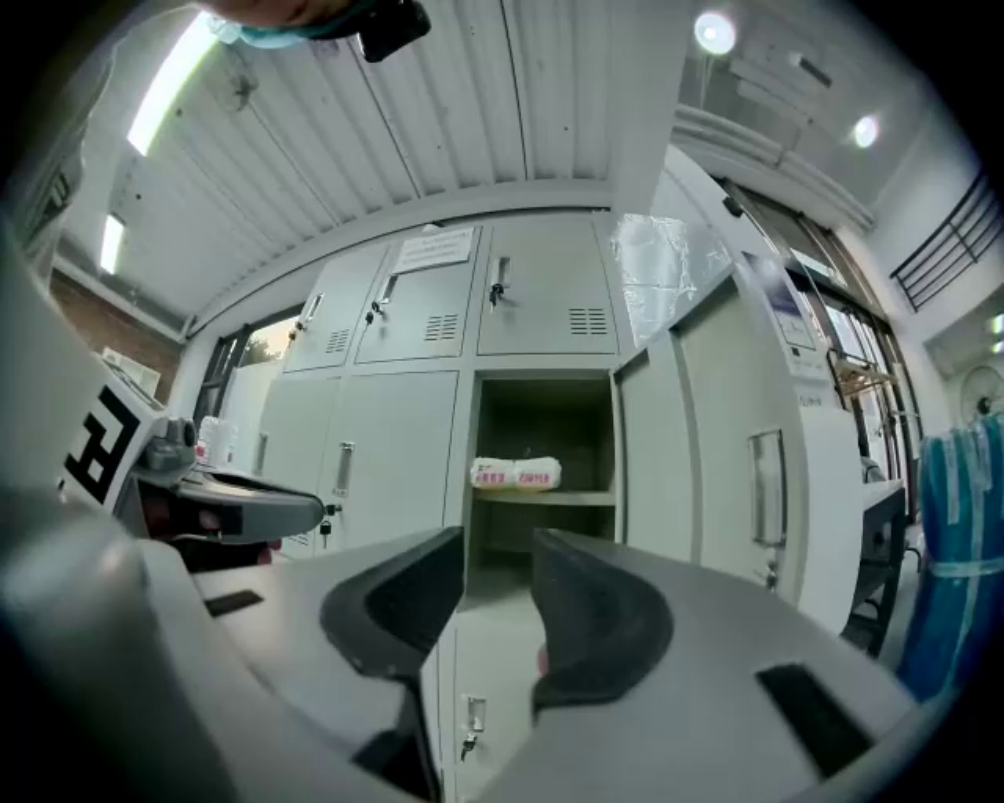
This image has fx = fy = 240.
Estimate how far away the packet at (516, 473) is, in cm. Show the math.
Actual span ≈ 13.6 cm
Edges: (471, 473), (560, 473)
Span in the image = 560 - 471 = 89 px
Distance from the camera = focal length · actual span / span in the image = 240 · 13.6 / 89 = 36.7 cm
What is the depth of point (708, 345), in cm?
19.8
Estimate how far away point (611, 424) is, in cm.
52.9
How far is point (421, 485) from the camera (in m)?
0.37
